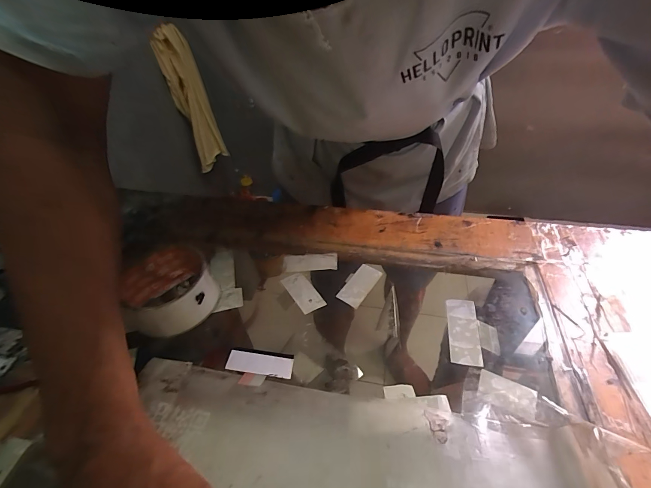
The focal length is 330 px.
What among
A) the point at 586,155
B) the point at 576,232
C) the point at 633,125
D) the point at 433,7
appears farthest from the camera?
the point at 586,155

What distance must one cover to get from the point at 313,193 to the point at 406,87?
32.7 cm

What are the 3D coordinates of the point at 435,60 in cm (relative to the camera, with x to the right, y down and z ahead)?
(7.9, -13.2, 23.3)

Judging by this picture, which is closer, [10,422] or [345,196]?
[10,422]

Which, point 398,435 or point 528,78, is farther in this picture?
point 528,78

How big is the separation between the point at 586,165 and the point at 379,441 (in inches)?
56.84

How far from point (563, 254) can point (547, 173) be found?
1181mm

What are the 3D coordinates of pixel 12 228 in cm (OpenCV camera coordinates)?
(-22.4, -1.1, 23.3)

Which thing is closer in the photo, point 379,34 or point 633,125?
point 379,34

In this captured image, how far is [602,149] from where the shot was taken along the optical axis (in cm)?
119.6

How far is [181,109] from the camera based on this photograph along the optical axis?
1.30 metres

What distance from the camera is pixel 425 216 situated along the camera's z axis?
428 millimetres

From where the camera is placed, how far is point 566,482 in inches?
8.47

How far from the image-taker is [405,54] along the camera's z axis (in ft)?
0.73

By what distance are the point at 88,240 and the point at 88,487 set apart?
161 millimetres

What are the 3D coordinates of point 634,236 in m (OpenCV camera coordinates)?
(0.356, -0.008, 0.375)

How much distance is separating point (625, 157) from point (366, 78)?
4.534 feet

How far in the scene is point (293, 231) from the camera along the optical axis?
42.4 centimetres

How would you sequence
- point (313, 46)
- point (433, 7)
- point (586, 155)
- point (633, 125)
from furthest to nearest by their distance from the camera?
point (586, 155)
point (633, 125)
point (313, 46)
point (433, 7)

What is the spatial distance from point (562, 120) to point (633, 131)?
223mm

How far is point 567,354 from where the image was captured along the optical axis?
28.1cm

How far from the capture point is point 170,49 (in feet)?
3.82

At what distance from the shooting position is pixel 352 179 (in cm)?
53.2
